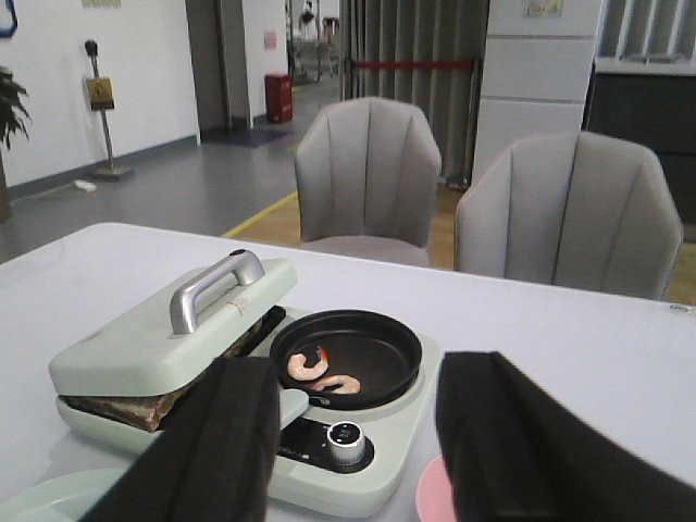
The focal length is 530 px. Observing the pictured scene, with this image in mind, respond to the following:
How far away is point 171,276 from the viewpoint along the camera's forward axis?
91.9 cm

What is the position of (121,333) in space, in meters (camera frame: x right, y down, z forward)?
(-0.227, 0.086, 0.545)

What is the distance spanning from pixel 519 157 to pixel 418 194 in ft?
1.605

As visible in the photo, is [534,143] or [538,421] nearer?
[538,421]

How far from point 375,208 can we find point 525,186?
661mm

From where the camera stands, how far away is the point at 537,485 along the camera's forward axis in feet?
0.236

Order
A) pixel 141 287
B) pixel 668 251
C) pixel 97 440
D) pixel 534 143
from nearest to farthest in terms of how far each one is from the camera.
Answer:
pixel 97 440, pixel 141 287, pixel 668 251, pixel 534 143

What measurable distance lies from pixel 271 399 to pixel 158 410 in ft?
1.448

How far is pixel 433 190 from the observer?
1712mm

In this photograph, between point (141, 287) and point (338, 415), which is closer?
point (338, 415)

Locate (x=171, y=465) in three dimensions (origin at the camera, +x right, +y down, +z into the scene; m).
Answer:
(-0.023, 0.029, 0.072)

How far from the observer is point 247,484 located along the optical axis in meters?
0.073

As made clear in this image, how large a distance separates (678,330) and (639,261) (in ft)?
1.428

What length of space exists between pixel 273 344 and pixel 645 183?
95.8cm

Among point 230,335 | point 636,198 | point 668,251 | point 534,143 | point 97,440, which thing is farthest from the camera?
point 534,143

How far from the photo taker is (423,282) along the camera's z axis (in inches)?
35.21

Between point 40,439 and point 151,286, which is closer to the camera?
point 40,439

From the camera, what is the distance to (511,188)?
1298 mm

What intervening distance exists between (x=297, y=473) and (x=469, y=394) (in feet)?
1.263

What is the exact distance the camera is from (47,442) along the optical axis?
1.844 ft

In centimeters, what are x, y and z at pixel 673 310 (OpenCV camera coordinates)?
(49.3, 9.3, 81.1)

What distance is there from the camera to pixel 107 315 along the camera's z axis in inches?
31.52

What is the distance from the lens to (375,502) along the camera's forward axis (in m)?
0.431
